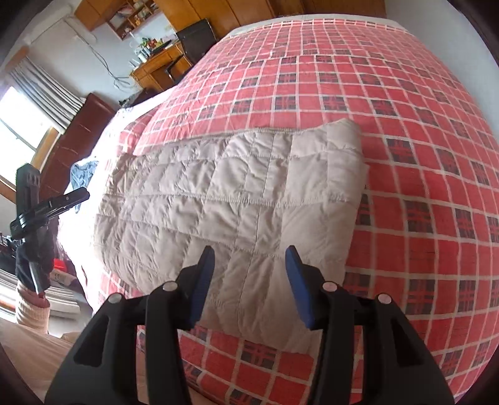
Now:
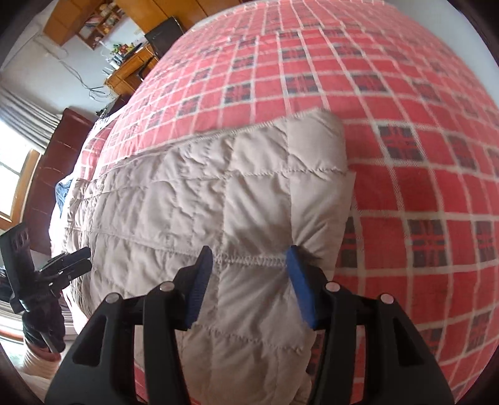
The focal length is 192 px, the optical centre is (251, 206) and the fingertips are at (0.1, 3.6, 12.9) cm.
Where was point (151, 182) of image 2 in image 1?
[221, 158]
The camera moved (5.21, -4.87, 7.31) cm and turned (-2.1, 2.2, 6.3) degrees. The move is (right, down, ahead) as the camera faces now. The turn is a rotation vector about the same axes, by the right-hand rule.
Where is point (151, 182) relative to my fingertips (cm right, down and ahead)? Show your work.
Match in image 1: (221, 158)
Lens distortion: too large to triangulate
Depth ≈ 20.1 cm
Right of the camera ≈ -11.6 cm
Down from the camera ≈ -2.8 cm
From the fingertips = (right, down, depth) − fingertips = (-11.6, -2.8, 20.1) − (0.1, 3.6, 12.9) = (-11.7, -6.4, 7.2) cm
Between the fingers? no
